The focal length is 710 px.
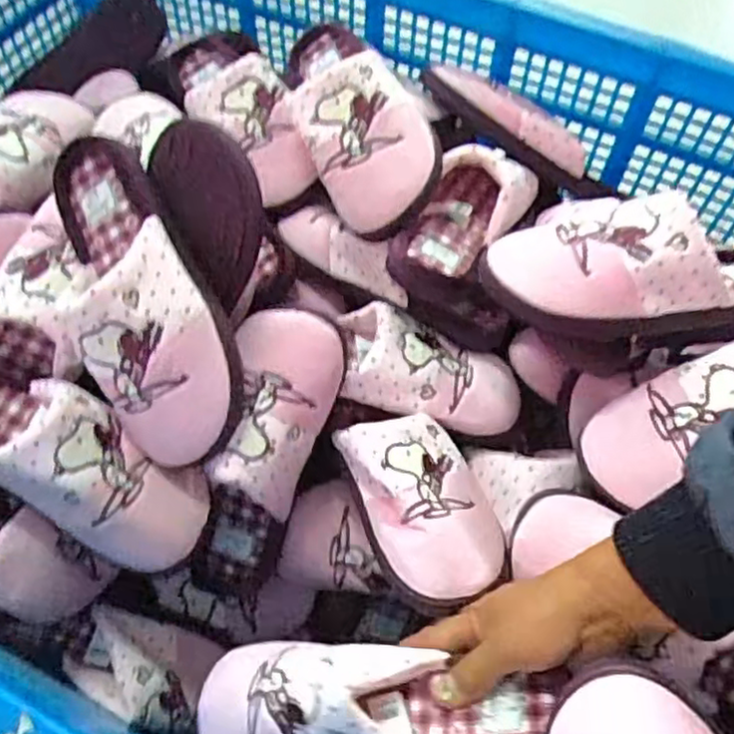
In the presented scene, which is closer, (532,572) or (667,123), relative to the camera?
(532,572)

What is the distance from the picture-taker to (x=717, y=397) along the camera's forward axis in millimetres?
471

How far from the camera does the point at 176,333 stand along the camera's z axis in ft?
1.556

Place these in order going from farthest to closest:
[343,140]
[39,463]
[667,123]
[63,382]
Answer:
[667,123] → [343,140] → [63,382] → [39,463]

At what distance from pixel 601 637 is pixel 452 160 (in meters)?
0.391

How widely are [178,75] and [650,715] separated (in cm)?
68.0

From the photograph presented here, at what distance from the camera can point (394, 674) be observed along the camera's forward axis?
42.3 centimetres

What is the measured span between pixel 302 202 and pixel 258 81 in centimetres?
11.7

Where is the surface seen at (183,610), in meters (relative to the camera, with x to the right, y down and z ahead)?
(-0.162, 0.215, 0.624)

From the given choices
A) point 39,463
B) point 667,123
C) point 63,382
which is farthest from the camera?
point 667,123

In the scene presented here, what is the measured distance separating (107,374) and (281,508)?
0.164 metres

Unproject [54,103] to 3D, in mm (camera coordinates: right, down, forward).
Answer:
(-280, -236, 633)

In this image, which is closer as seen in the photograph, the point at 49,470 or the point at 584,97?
the point at 49,470

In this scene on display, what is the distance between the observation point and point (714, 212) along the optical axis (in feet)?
2.344

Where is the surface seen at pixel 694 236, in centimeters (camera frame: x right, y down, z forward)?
(22.2, -8.8, 47.8)

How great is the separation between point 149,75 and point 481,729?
71.9 cm

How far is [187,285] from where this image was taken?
1.579 feet

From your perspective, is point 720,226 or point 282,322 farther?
point 720,226

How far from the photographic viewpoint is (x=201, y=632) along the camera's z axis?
2.022ft

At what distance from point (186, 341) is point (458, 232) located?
0.255 meters

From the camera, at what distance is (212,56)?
727mm

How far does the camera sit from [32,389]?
53.2 centimetres

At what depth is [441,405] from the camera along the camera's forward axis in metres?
0.561
